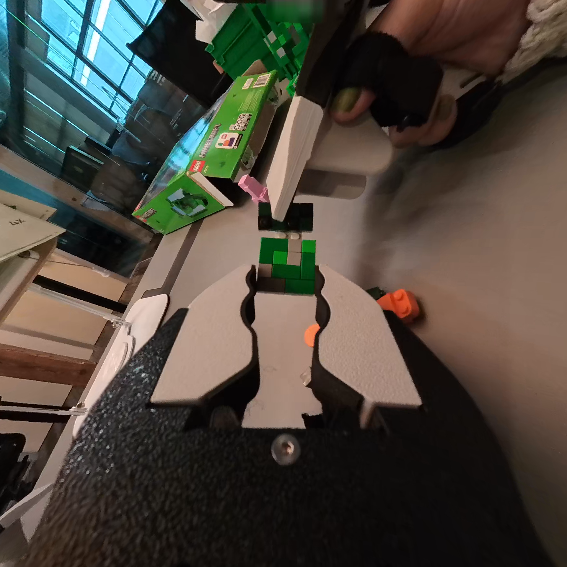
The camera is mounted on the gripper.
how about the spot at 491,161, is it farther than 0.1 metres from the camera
yes
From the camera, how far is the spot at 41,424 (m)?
2.64 metres
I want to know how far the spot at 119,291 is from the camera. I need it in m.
3.32 metres
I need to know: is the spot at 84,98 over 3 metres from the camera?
yes
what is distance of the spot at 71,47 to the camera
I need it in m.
3.83 metres
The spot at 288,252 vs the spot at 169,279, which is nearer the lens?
the spot at 288,252
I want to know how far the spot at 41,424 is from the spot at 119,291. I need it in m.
1.65 metres
